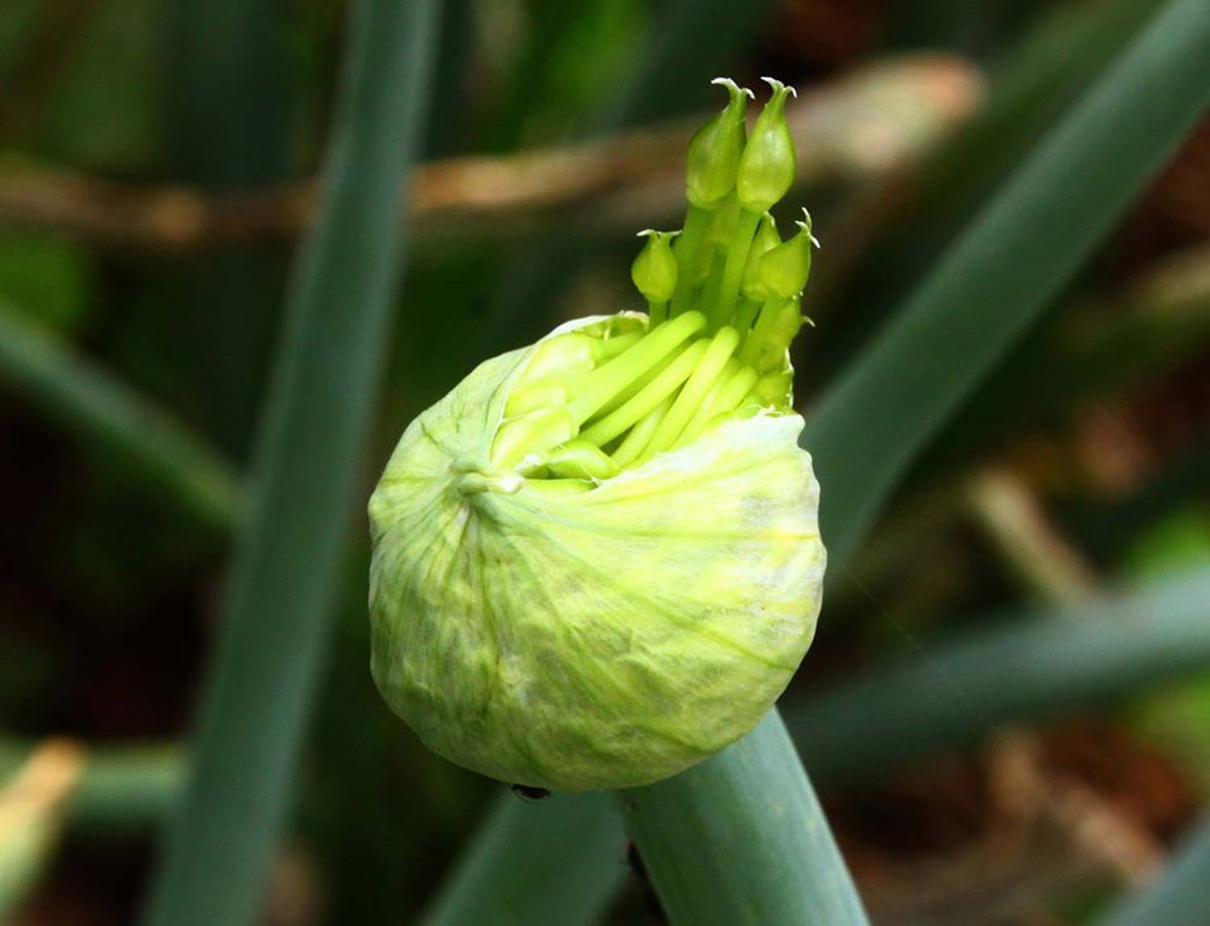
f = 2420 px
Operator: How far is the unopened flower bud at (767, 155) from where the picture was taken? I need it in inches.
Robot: 6.2 inches.
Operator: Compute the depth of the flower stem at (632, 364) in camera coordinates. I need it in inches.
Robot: 6.1 inches.
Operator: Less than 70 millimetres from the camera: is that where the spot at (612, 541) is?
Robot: No.
